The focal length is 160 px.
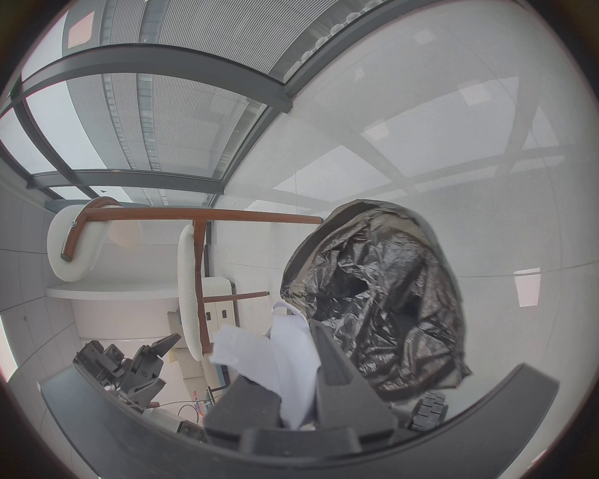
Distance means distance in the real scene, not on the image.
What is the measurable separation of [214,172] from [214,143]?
1.551 ft

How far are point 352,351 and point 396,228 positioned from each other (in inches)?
6.90

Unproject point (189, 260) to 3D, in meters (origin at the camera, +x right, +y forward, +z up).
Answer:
(-0.263, 0.339, -0.052)

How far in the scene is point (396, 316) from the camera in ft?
0.559

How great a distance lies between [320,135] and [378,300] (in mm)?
644

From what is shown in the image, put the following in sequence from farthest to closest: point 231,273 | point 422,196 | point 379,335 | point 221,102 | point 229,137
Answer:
point 231,273
point 229,137
point 221,102
point 422,196
point 379,335

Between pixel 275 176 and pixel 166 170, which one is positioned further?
pixel 166 170

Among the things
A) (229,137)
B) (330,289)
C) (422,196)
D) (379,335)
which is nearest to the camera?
(379,335)

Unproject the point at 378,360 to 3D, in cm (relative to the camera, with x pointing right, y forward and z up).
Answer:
(10.8, 17.2, -16.5)

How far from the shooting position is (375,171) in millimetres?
414

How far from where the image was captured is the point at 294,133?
728 mm

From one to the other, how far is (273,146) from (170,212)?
77.8 cm

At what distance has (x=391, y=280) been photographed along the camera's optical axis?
15.8 cm

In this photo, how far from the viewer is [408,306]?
0.495 ft

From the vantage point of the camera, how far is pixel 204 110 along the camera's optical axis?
2.548 ft

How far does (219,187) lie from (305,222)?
62.05 inches

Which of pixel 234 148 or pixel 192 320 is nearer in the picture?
pixel 192 320

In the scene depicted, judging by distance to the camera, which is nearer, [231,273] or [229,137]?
[229,137]

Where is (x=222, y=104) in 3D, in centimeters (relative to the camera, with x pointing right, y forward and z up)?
(-48.7, 78.2, 85.6)

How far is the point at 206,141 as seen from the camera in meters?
1.068

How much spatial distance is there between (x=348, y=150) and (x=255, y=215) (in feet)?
1.216

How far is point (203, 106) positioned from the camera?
2.454 ft

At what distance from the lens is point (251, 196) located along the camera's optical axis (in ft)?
3.716
